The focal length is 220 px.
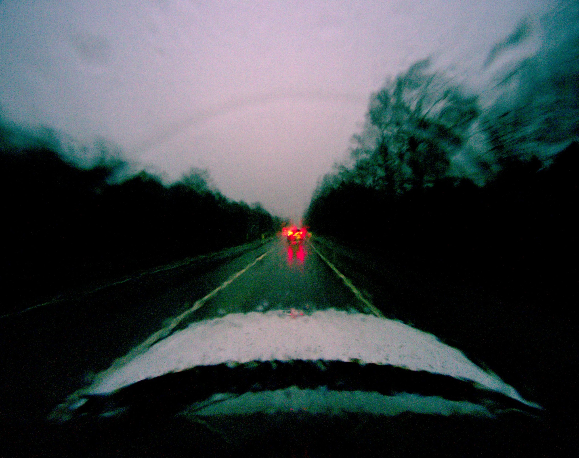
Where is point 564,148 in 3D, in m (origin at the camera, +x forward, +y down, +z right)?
(8.58, -3.09, 10.72)

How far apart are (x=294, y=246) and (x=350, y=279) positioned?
16.6m

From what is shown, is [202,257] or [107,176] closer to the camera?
[202,257]

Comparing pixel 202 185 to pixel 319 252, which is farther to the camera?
pixel 202 185

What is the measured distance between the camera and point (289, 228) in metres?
22.9

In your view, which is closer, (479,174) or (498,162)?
(498,162)

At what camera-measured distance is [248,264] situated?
931cm

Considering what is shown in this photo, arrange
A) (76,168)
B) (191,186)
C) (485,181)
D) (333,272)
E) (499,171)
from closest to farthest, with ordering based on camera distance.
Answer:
(333,272), (499,171), (485,181), (76,168), (191,186)

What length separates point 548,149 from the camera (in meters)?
8.65

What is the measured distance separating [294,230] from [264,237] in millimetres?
17003

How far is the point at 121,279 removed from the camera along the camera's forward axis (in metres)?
6.72

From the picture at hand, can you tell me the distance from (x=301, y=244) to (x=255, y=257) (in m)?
12.3

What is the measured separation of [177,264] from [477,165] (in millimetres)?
15167

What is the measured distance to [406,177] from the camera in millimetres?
17951

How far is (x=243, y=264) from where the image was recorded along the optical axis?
8.78 metres

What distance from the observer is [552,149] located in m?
8.42

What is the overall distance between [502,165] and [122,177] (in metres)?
26.8

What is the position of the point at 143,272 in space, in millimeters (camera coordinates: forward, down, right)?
(8568, 1731, -5953)

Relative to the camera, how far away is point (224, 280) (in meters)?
6.29

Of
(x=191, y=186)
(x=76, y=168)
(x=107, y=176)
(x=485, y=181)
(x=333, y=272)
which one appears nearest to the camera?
(x=333, y=272)

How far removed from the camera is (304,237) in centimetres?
2293

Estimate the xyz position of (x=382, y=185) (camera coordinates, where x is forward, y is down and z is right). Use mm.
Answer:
(20304, -3926, 8349)

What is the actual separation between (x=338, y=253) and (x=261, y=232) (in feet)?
89.2
